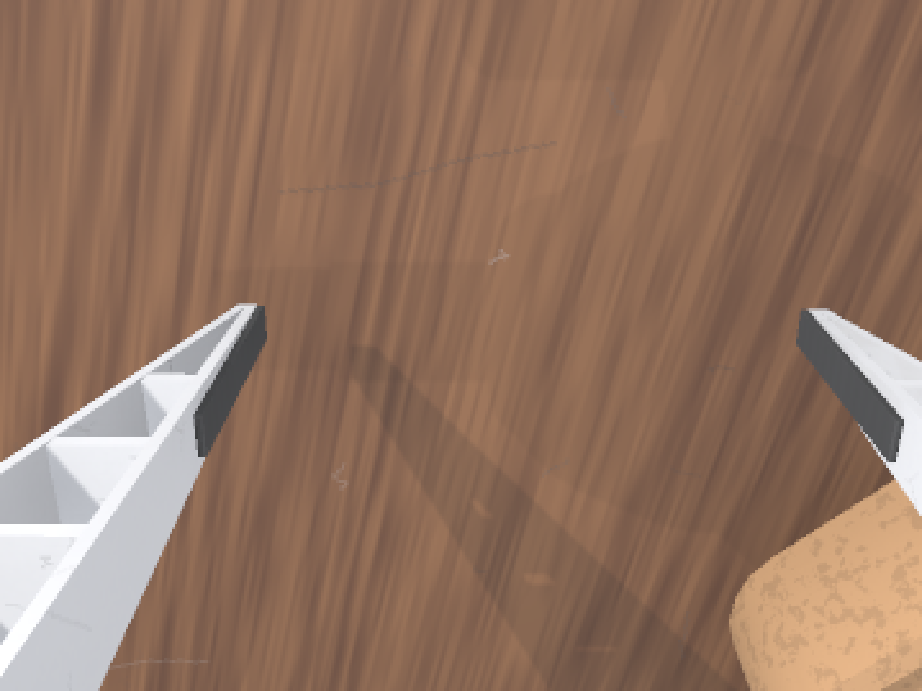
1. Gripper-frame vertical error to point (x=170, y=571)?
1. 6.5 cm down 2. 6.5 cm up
1.
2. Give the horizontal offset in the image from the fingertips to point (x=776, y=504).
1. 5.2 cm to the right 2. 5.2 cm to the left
1.
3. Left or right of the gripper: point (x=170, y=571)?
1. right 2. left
2.
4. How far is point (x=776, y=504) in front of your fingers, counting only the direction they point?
2.1 cm.
